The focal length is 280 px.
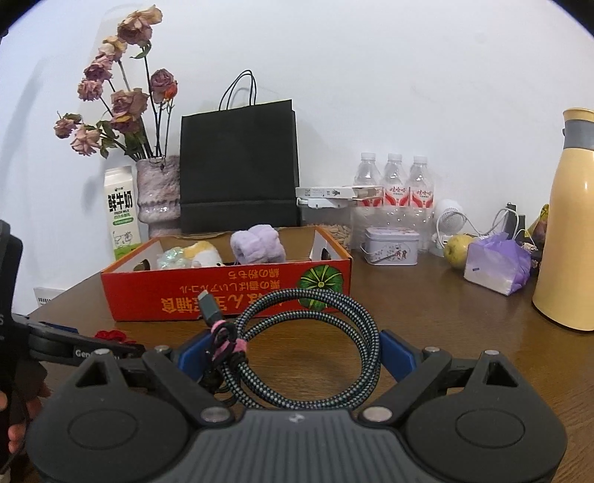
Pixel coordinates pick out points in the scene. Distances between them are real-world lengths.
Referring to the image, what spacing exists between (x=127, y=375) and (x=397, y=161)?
616 millimetres

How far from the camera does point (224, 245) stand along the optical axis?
1.708ft

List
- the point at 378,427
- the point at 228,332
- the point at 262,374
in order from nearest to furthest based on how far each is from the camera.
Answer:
the point at 378,427, the point at 228,332, the point at 262,374

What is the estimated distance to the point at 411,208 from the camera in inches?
22.02

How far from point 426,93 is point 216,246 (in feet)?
1.972

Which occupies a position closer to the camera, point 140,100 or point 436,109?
point 140,100

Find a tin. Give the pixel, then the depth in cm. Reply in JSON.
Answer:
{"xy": [392, 246], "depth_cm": 50.3}

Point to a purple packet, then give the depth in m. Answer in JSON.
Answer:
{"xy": [496, 266], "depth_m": 0.366}

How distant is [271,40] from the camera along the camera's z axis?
0.505m

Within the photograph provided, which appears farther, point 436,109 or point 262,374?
point 436,109

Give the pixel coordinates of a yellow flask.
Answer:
(568,249)

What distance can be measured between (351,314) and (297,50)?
0.656 metres

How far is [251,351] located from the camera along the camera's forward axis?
27.0cm

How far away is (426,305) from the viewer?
1.150 ft

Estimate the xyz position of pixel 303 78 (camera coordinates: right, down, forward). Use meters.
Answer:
(0.014, -0.444, 0.536)

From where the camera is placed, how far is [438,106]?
0.520m

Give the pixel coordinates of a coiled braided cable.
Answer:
[308,346]

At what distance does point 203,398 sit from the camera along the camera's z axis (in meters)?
0.061

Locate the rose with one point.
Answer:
(111, 335)

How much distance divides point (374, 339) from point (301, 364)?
0.134m

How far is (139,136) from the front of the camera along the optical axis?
477mm

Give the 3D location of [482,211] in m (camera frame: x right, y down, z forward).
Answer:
(0.477, -0.146, 0.587)

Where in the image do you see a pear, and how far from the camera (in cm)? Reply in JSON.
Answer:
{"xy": [459, 251], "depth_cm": 44.9}
